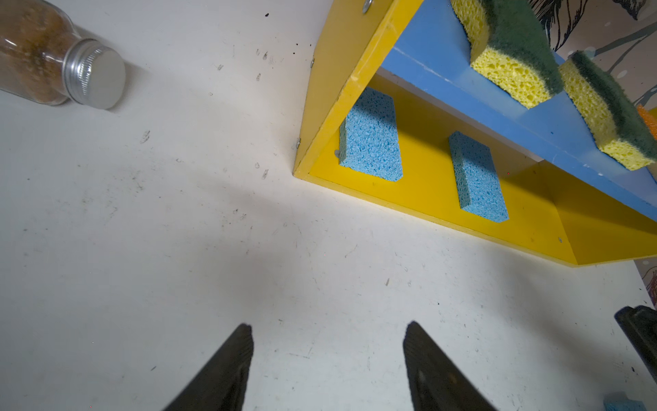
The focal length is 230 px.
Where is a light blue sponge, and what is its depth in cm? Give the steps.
Location: (477, 182)
Edge pixels: (463, 134), (486, 218)
Size in pixels = sqrt((486 - 463)**2 + (218 - 134)**2) = 87 px
Real size ~ 12.3 cm
Depth = focal length * real size / size in pixels = 230 * 12.3 / 87 = 32.5 cm
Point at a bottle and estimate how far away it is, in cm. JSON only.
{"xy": [55, 66], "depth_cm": 14.7}
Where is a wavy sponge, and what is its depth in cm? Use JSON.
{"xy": [512, 57], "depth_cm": 14.6}
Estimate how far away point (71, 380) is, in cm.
12.8
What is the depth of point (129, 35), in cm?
21.8
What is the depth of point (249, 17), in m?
0.296
